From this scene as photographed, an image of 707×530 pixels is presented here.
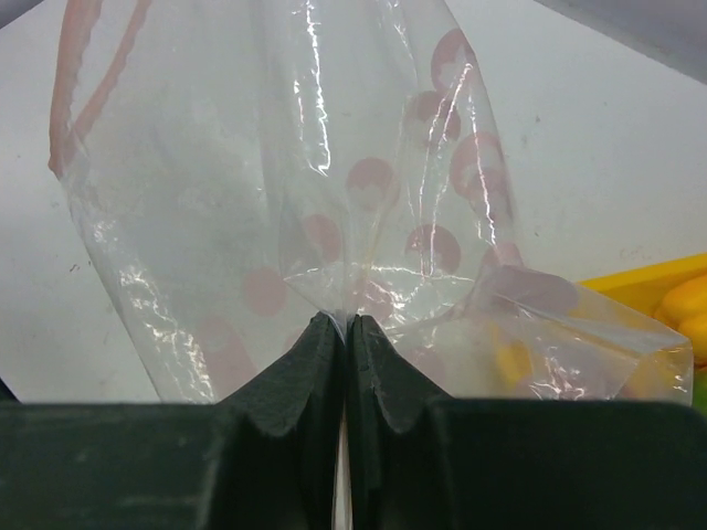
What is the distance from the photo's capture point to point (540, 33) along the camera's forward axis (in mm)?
564

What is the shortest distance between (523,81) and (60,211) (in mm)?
520

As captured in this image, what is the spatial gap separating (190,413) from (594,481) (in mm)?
28

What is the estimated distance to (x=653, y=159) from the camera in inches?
19.04

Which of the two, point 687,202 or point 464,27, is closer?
point 687,202

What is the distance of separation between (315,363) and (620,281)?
34.3 cm

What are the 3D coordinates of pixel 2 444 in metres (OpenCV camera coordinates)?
(-0.024, 0.012, 0.032)

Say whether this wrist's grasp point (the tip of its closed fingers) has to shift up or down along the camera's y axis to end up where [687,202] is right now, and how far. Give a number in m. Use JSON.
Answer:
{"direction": "up", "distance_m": 0.079}

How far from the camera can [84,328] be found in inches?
17.35

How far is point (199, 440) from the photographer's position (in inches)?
1.43

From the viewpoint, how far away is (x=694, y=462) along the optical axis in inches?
1.24

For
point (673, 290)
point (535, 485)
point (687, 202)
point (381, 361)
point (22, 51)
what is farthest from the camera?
point (22, 51)

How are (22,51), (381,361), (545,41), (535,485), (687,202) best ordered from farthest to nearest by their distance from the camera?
(22,51), (545,41), (687,202), (381,361), (535,485)

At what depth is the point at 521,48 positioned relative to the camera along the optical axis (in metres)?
0.555

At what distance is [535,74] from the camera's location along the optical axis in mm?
538

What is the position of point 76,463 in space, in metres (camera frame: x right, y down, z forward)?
(-0.018, 0.013, 0.031)

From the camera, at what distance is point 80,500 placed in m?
0.030

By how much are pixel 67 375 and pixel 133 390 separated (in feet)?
0.209

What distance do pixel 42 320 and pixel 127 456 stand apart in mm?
500

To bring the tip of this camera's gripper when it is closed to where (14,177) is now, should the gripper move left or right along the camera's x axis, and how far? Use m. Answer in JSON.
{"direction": "left", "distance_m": 0.366}

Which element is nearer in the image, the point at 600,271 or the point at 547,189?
the point at 600,271

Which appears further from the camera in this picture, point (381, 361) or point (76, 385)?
point (76, 385)

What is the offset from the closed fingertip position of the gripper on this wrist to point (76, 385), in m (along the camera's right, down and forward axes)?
(-0.241, 0.088, 0.269)

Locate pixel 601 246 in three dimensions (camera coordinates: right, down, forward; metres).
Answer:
(0.232, -0.017, 0.446)

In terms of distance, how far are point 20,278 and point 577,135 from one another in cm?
58.2

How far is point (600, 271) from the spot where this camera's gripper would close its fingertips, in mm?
368

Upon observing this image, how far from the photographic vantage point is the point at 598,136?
498 millimetres
